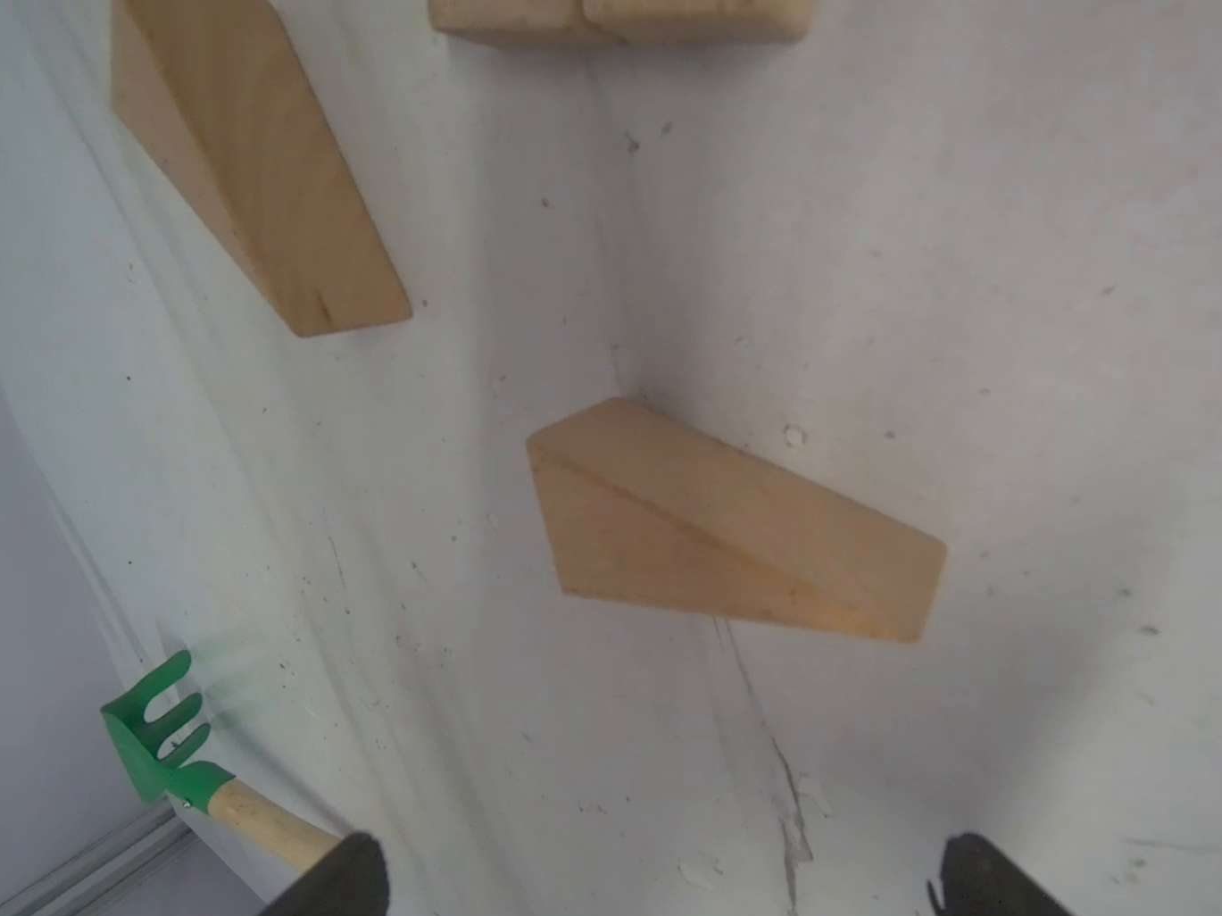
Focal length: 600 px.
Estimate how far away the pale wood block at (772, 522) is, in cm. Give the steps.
True size ≈ 6.6 cm
Opposite edges: (536, 488), (945, 547)
Size in pixels = √((945 - 536)² + (547 - 488)²) = 413 px
Distance from the camera = focal length · true size / size in pixels = 600 · 6.6 / 413 = 9.6 cm
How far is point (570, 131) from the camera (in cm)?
10.4
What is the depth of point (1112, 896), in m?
0.106
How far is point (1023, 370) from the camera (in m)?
0.083
